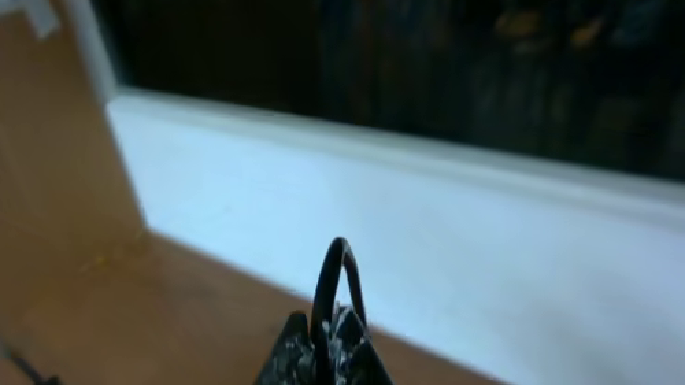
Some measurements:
Input: which one closer to camera, the point at (463, 334) or the point at (525, 156)?
[A] the point at (463, 334)
[B] the point at (525, 156)
Output: [B]
Input: which one closer to camera, the point at (418, 52) or the point at (385, 330)?
[A] the point at (385, 330)
[B] the point at (418, 52)
Output: [B]
Input: which one closer to camera, the point at (317, 340) or the point at (273, 43)?
[A] the point at (273, 43)
[B] the point at (317, 340)
Output: [B]
Input: is the camera less than 120 cm away from the point at (500, 63)
[A] No
[B] Yes
Output: [B]
Input: If you measured straight from the point at (500, 63) to the point at (525, 156) with a ruler, what would you get?
[A] 22.5 cm
[B] 13.1 cm
Output: [B]
